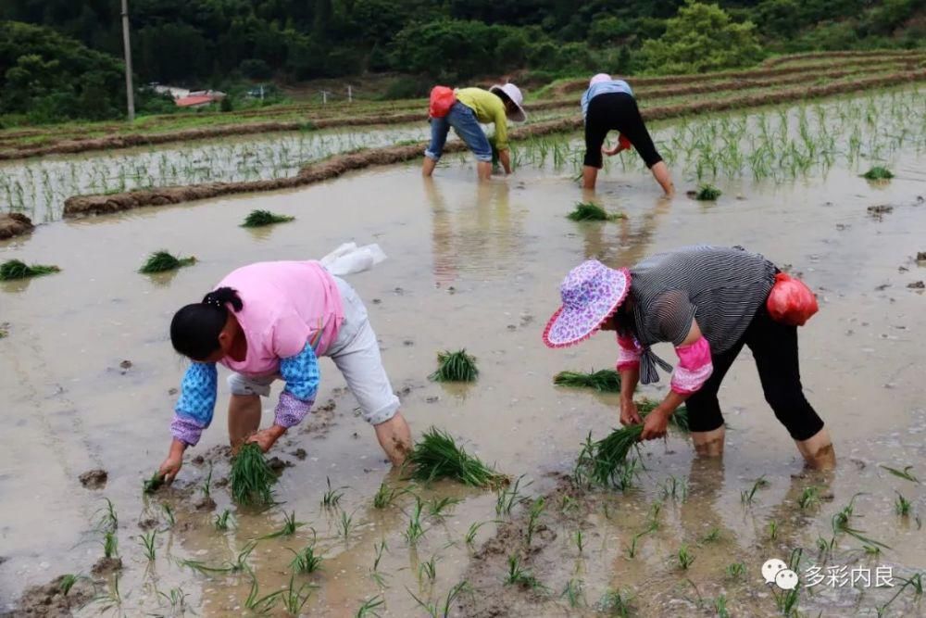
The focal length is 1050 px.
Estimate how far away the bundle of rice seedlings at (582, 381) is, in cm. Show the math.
Opposite edges: (553, 380), (619, 380)
Real span ≈ 29.1 cm
Apparent span = 619 − 553 = 66 px
Depth = focal length × real span ÷ apparent span = 1050 × 29.1 ÷ 66 = 463.0 cm
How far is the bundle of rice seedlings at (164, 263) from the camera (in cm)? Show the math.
Opposite edges: (139, 269), (196, 259)
Real span ≈ 36.8 cm
Apparent span = √((196 − 139)² + (269 − 259)²) = 58 px
Depth = focal length × real span ÷ apparent span = 1050 × 36.8 ÷ 58 = 666.2 cm
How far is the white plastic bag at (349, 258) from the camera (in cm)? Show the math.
Opposite edges: (322, 264), (383, 250)
Real span ≈ 23.7 cm
Apparent span = √((383 − 322)² + (264 − 250)²) = 63 px
Depth = focal length × real span ÷ apparent span = 1050 × 23.7 ÷ 63 = 395.0 cm
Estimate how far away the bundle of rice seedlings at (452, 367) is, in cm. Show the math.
Opposite edges: (433, 373), (478, 373)
Real span ≈ 20.3 cm
Apparent span = 478 − 433 = 45 px
Depth = focal length × real span ÷ apparent span = 1050 × 20.3 ÷ 45 = 473.7 cm
